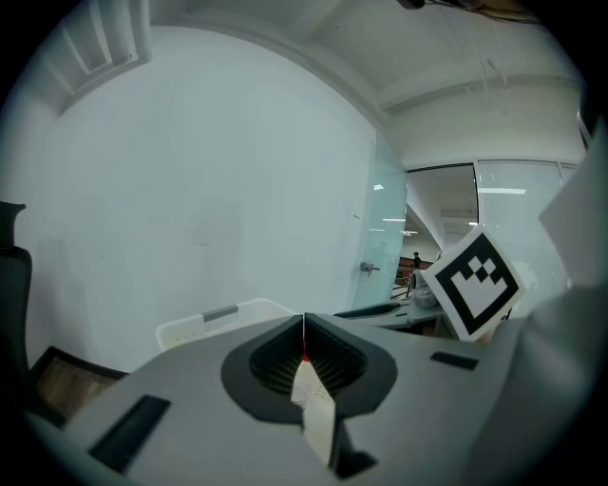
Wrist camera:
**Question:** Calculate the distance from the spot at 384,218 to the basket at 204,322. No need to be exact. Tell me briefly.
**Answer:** ~148 cm

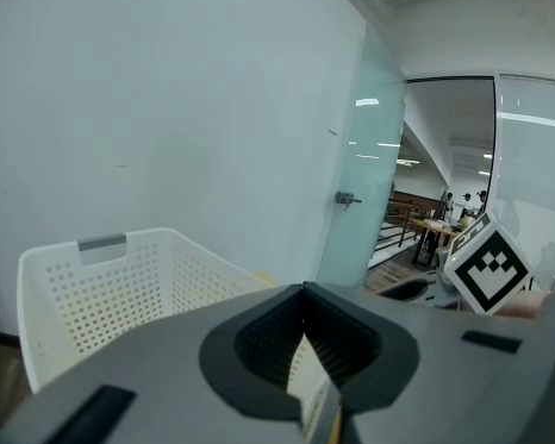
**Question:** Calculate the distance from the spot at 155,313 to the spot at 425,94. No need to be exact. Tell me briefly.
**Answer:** ~329 cm

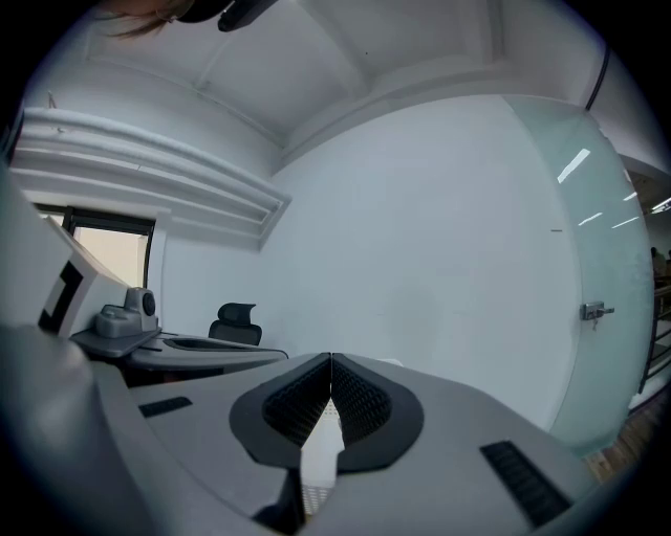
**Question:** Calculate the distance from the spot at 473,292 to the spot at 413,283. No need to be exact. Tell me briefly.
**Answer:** ~31 cm

